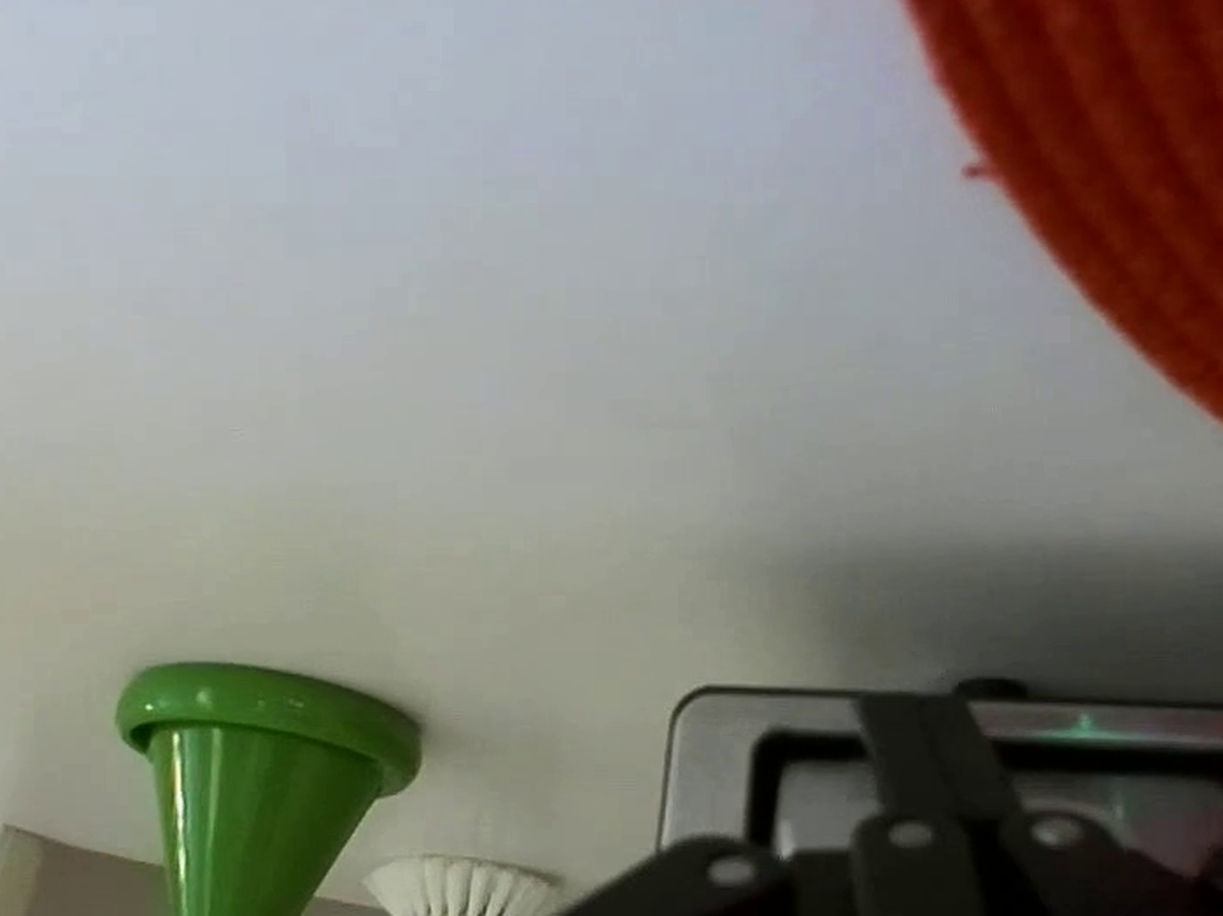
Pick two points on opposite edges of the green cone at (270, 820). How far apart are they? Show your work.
True span ≈ 5.6 cm
Endpoints: (163, 845), (396, 791)
Apparent span = √((396 - 163)² + (845 - 791)²) = 239 px
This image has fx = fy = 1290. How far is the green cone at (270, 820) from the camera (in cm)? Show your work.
Depth = focal length × true span / apparent span = 1290 × 5.6 / 239 = 30.2 cm
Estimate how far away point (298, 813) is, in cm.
28.9
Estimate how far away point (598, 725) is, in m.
0.293
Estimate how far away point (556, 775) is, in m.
0.337
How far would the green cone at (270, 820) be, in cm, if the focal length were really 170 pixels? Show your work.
Depth = focal length × true span / apparent span = 170 × 5.6 / 239 = 4.0 cm
